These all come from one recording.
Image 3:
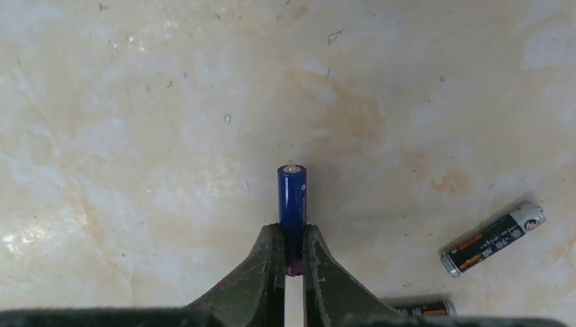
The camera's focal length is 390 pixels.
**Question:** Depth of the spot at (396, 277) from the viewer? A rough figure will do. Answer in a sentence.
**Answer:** That's 164 millimeters.

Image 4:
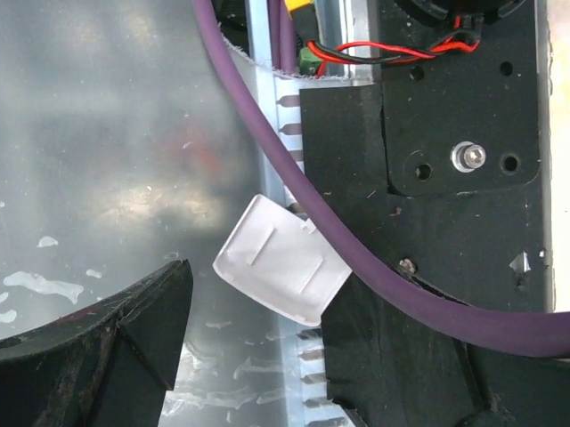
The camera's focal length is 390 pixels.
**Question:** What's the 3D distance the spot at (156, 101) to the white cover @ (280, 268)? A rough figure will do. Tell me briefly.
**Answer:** Looks like 81 millimeters.

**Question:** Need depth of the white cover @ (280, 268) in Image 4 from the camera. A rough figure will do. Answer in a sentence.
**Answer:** Its depth is about 154 millimeters.

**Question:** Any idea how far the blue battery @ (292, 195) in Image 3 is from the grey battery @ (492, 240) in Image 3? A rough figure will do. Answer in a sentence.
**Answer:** The distance is about 82 millimeters.

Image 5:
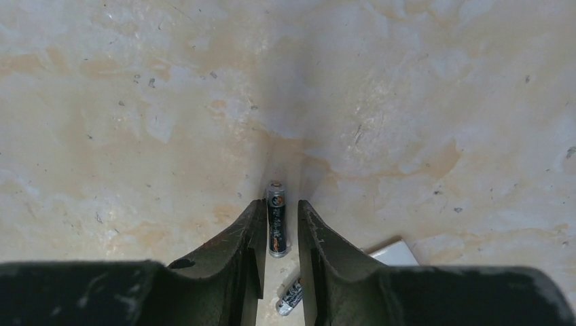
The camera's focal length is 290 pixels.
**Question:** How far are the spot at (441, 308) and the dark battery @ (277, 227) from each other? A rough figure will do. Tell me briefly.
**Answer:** Around 124 millimeters, point to point.

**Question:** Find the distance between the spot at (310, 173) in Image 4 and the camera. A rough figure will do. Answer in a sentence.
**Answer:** It's about 157 millimeters away.

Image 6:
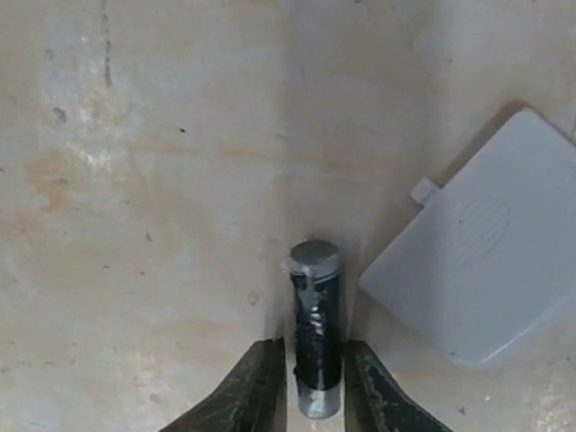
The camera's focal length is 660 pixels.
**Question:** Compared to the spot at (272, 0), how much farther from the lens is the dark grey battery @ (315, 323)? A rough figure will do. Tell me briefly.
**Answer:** Estimated 21 millimeters.

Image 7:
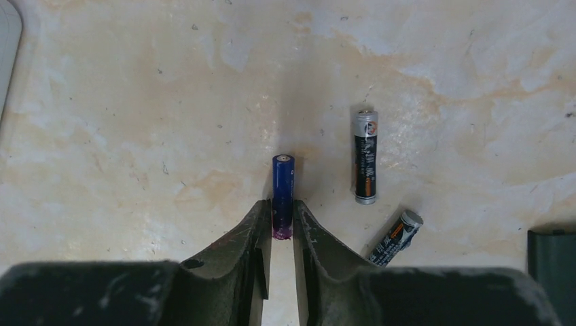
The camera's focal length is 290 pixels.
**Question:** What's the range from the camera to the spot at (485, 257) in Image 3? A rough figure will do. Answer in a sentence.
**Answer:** The depth is 148 millimeters.

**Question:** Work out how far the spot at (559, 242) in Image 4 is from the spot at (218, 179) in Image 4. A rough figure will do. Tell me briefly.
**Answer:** Roughly 161 millimeters in a straight line.

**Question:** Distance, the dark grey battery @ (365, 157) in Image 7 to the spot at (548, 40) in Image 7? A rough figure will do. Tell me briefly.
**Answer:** Straight line: 79 millimeters.

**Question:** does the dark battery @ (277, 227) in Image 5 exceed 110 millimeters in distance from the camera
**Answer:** yes

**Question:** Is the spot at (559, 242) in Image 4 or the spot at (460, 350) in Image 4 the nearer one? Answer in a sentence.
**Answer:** The spot at (460, 350) in Image 4 is nearer.

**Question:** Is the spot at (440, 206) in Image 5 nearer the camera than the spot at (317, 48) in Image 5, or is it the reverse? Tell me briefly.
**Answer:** Looks like the spot at (317, 48) in Image 5.

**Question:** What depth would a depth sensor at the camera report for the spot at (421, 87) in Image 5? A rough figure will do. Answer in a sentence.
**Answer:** That's 126 millimeters.

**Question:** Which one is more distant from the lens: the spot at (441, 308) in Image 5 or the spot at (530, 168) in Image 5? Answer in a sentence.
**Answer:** The spot at (530, 168) in Image 5 is further.

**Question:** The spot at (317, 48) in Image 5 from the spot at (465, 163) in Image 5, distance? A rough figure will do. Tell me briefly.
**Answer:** Estimated: 88 millimeters.

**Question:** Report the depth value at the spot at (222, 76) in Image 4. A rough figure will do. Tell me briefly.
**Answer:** Approximately 147 millimeters.

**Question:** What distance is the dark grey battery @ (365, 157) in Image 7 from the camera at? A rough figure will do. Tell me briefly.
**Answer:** Around 127 millimeters.

